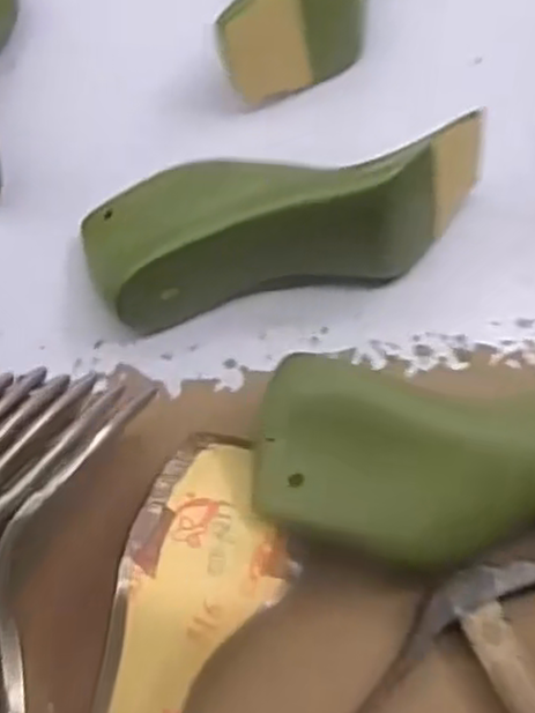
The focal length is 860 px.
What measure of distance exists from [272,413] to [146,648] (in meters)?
0.115

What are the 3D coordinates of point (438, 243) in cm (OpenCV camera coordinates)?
(10.1, -6.7, 50.8)

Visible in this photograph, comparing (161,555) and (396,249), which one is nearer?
(161,555)

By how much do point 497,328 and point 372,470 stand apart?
15.4cm

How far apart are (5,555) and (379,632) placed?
0.165m

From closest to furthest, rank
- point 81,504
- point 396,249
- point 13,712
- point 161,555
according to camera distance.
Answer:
point 13,712, point 161,555, point 81,504, point 396,249

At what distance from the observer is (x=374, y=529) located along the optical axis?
0.376m

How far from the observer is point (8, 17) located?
545 millimetres

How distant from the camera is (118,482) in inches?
16.23

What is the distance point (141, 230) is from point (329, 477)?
16.4 centimetres

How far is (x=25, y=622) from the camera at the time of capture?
375 millimetres

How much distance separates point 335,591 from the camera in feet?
1.241

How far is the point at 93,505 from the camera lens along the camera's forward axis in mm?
404

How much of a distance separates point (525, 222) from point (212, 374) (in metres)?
0.217

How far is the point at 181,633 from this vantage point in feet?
1.146

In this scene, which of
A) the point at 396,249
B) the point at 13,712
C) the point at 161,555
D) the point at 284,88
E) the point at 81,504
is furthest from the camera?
the point at 284,88

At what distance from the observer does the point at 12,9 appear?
21.50 inches

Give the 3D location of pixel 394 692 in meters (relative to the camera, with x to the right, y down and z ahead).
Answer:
(0.056, 0.149, 0.375)

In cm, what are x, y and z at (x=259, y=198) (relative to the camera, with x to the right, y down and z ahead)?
(-0.4, -8.1, 44.0)

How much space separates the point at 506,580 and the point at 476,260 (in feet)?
0.651

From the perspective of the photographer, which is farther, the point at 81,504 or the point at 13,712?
the point at 81,504

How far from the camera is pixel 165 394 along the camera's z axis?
17.56 inches
